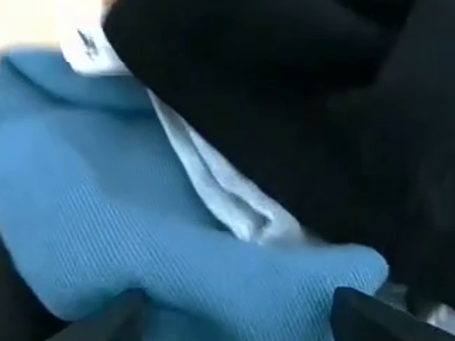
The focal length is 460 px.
What is the separation between the fingertips and the blue-grey cloth at (x=204, y=267)? Answer in a sentence. Answer: The distance separating the blue-grey cloth at (x=204, y=267) from the fingertips is 1.2 centimetres.
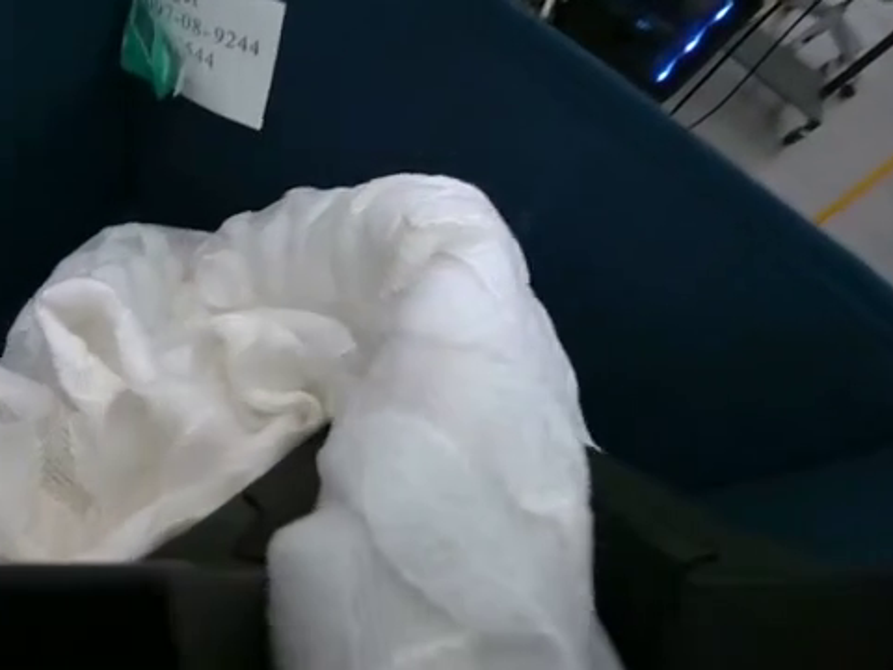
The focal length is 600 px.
What is the separation between the fingertips and the white cloth at (x=408, y=375)? Answer in a sentence. Answer: The distance separating the white cloth at (x=408, y=375) from the fingertips is 3.8 centimetres.
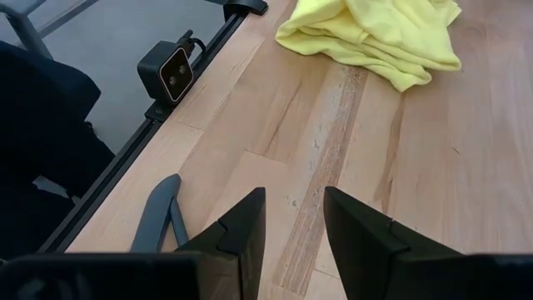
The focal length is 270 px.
What is the separation between the fingertips and the yellow cloth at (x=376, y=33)? Answer in a sentence. Answer: The distance separating the yellow cloth from the fingertips is 28.7 centimetres.
